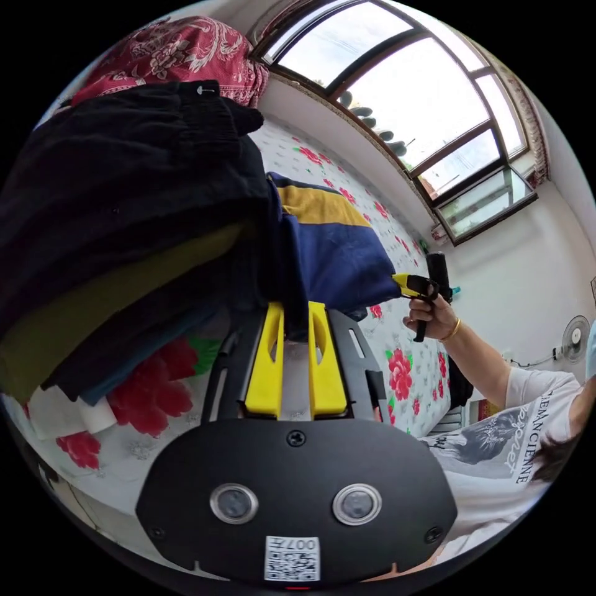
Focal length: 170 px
Looking from the camera, how much further away is the point at (320, 400) than the point at (242, 443) in cm?
Answer: 2.1 cm
Which would the camera see as farther away: the point at (270, 454) or the point at (357, 397)?
A: the point at (270, 454) B: the point at (357, 397)
Answer: B
Distance of the point at (357, 397) relative to the point at (334, 405) in cm?
Answer: 1.0 cm
what is distance of the point at (370, 428) to the camera
A: 2.4 cm B: 19.1 cm C: 9.5 cm D: 4.8 cm
Answer: D
At what distance from the camera does the point at (363, 402) appear?
A: 6.2 cm B: 3.0 cm C: 1.4 cm
Answer: A
What's the camera depth reading for the point at (334, 405)?
A: 6.2 cm B: 13.5 cm
Answer: A
What's the spatial distance between the point at (370, 428) and the point at (242, 443)?
A: 2.5 cm B: 4.3 cm C: 1.5 cm D: 7.4 cm
Answer: B
